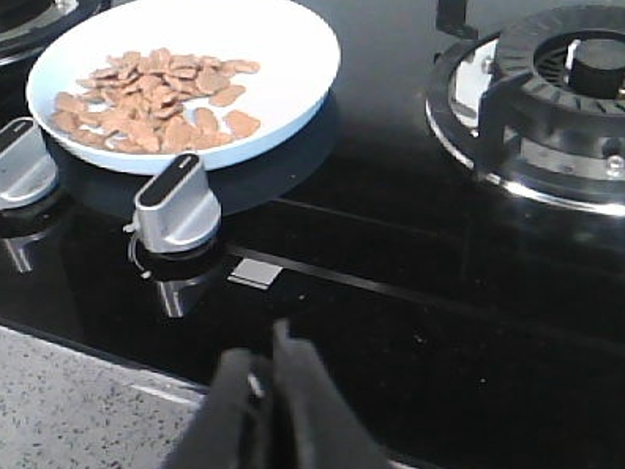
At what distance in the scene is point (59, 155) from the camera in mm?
426

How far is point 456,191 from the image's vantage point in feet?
1.293

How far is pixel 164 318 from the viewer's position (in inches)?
13.46

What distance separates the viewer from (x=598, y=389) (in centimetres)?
30.8

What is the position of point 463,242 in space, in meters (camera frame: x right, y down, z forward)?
(0.070, 0.003, 0.368)

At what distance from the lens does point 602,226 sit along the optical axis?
1.218 ft

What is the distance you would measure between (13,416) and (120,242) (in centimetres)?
10.0

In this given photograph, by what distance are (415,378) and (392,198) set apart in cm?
10.9

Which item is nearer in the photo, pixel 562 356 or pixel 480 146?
pixel 562 356

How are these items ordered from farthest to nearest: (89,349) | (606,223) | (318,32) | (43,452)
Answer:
(318,32), (606,223), (89,349), (43,452)

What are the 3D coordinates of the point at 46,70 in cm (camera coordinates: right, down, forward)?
(-16.2, -10.0, 46.0)

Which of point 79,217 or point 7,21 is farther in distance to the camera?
point 7,21

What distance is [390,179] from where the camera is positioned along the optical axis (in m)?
0.404

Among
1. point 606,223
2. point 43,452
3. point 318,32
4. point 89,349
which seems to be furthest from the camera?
point 318,32

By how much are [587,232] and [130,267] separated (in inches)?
8.38

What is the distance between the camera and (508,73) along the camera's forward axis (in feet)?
1.353

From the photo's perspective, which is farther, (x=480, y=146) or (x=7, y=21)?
(x=7, y=21)

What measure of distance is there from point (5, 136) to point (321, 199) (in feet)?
0.532

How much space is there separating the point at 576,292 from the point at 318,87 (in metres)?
0.179

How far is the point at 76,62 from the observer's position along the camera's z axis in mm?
479

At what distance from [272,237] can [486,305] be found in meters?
0.104

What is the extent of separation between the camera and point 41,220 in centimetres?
39.0

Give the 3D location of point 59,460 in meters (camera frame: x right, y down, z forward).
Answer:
(-0.097, 0.086, 0.296)
